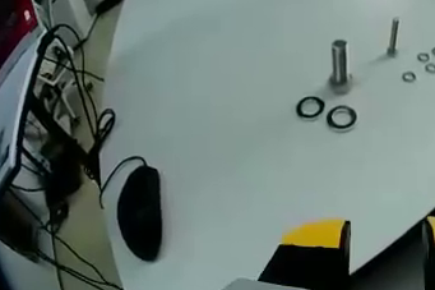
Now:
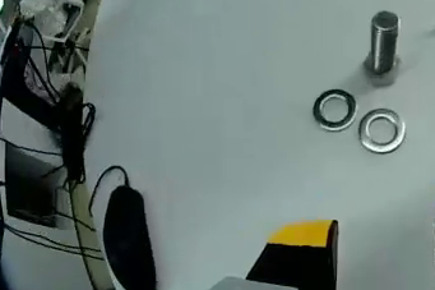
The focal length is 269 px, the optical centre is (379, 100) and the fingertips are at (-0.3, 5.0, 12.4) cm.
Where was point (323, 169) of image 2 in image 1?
[301, 144]
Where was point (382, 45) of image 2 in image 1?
[338, 60]
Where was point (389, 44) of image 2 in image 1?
[342, 57]
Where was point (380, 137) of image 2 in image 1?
[341, 122]
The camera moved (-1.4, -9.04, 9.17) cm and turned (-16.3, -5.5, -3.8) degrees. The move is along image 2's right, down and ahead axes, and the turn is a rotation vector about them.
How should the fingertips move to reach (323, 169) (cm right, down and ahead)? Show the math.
Same point in image 1: (301, 144)
Lens distortion: small
Without the rotation = (301, 144) rotated by (16.3, 5.5, 3.8) degrees = (329, 62)
Parallax in y = 62 - 169 = -107 px
Pixels from centre = 62 - 100 = -38 px
Depth = (focal length × move down - pixels from centre × move ahead) / parallax = (269 × (-9.04) - (-38) × 9.17) / (-107) = (-2431.76 - (-348.46)) / (-107) = -2083.3 / (-107) = 19.5 cm
Right of the camera ≈ -4.2 cm
Down from the camera ≈ 5.2 cm
Offset = (right, down, depth) - fingertips = (-4.2, 5.2, 19.5) - (-0.3, 5.0, 12.4) = (-3.9, 0.2, 7.1) cm
Between the fingers? no
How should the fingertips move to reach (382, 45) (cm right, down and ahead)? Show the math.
Same point in image 1: (338, 60)
Lens distortion: small
Without the rotation = (338, 60) rotated by (16.3, 5.5, 3.8) degrees = (367, -25)
Parallax in y = -25 - 45 = -70 px
Pixels from centre = -25 - 100 = -125 px
Depth = (focal length × move down - pixels from centre × move ahead) / parallax = (269 × (-9.04) - (-125) × 9.17) / (-70) = (-2431.76 - (-1146.25)) / (-70) = -1285.51 / (-70) = 18.4 cm
Right of the camera = (x - centre x) × depth / focal length = (382 - 379) × 18.4 / 269 = 0.2 cm
Down from the camera = (y - centre y) × depth / focal length = (45 - 100) × 18.4 / 269 = -3.8 cm
Offset = (right, down, depth) - fingertips = (0.2, -3.8, 18.4) - (-0.3, 5.0, 12.4) = (0.5, -8.8, 6.0) cm
Between the fingers? no
